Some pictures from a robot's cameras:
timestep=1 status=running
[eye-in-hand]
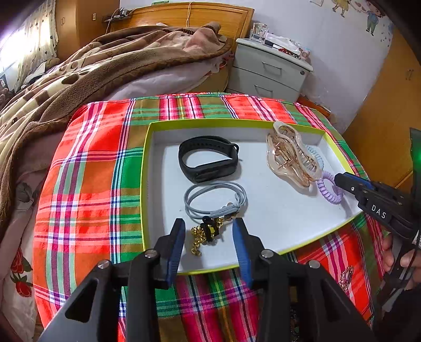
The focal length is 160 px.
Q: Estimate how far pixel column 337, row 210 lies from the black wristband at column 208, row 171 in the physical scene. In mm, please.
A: 188 mm
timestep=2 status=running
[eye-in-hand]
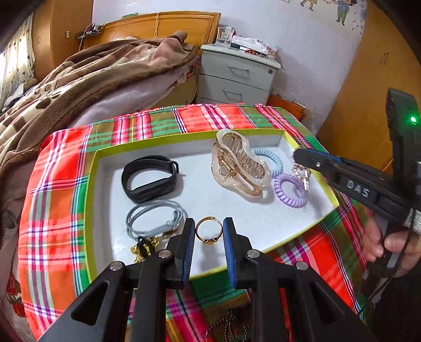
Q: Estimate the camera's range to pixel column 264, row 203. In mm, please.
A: 184 mm
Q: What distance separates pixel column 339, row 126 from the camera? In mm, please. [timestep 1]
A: 991 mm
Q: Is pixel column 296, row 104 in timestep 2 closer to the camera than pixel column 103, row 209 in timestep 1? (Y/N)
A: N
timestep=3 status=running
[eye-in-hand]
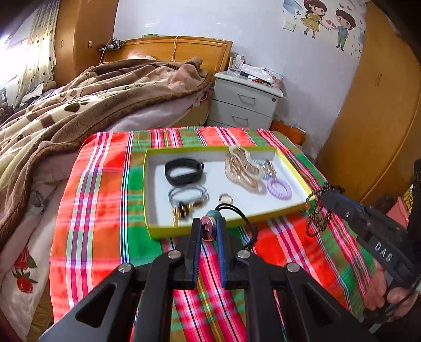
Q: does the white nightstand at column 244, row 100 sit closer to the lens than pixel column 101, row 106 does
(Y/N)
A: N
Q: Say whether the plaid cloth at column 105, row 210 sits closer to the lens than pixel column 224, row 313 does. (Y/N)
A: N
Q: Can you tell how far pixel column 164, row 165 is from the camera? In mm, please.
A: 285 mm
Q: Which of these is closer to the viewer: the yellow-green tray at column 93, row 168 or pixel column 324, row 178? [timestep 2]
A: the yellow-green tray at column 93, row 168
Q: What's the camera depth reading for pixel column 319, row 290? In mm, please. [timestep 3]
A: 46 mm
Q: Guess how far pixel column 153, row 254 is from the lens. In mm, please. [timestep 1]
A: 75 mm
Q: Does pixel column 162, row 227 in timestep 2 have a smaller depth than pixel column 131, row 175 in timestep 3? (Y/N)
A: Y
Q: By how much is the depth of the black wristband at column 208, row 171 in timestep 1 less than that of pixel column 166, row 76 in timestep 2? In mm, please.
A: 359 mm
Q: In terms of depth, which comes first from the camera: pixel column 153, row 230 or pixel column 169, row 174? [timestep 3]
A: pixel column 153, row 230
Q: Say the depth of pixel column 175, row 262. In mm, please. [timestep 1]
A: 79 mm
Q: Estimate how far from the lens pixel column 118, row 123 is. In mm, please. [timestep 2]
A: 239 mm
